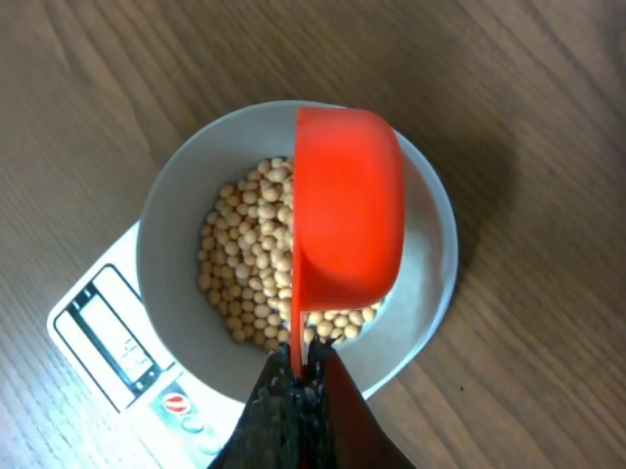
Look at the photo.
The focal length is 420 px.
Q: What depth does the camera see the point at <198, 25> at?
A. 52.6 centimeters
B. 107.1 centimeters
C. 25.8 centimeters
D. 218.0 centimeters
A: C.
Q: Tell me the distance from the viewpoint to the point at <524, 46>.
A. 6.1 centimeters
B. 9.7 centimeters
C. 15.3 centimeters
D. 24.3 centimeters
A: D.
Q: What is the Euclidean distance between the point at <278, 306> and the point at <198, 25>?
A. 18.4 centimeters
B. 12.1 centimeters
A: A.
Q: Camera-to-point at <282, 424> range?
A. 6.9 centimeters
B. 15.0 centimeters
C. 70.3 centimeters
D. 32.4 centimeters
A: A.
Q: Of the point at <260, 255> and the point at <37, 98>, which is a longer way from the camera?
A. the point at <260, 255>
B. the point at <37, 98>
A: B.
